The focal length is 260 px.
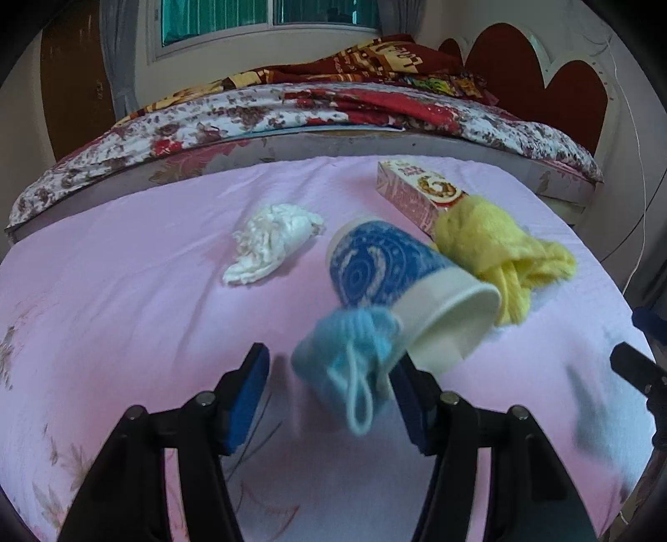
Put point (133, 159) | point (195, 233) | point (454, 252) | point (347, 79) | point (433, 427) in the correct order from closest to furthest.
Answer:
point (433, 427)
point (454, 252)
point (195, 233)
point (133, 159)
point (347, 79)

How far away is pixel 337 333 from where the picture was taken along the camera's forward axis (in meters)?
0.09

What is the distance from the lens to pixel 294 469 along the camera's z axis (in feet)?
0.32

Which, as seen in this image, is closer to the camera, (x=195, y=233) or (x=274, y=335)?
(x=274, y=335)

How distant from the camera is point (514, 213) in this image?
0.839 ft

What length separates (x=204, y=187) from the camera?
28.8 centimetres

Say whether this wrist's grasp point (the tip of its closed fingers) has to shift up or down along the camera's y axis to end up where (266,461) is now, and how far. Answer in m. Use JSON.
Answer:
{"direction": "down", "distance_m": 0.052}

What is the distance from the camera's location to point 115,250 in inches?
8.17

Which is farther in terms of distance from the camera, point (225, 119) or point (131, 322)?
point (225, 119)

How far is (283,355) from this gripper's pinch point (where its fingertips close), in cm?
2.7

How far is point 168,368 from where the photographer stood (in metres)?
0.13

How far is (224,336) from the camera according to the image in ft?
0.49

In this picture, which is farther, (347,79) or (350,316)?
(347,79)

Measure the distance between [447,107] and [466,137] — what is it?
0.08 metres

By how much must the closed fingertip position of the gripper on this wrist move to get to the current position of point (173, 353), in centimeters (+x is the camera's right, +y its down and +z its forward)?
(-9.7, 1.0, 0.7)

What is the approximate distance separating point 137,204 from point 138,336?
0.24m

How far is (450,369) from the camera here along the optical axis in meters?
0.13

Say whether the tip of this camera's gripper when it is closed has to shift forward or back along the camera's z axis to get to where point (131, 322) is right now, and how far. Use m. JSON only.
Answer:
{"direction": "forward", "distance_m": 0.020}

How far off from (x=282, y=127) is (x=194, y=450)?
1.368 feet

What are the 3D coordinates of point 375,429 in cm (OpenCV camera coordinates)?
(2.5, 7.4, 11.2)

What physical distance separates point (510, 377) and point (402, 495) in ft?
0.32

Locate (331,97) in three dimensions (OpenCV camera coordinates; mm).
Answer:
(9, -301, 333)

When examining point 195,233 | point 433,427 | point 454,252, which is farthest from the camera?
point 195,233

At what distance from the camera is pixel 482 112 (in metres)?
0.42

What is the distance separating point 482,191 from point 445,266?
11.05 inches

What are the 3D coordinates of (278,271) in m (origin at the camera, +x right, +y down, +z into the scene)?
(-0.035, -0.009, 0.186)

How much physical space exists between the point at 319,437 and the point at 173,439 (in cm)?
7.4
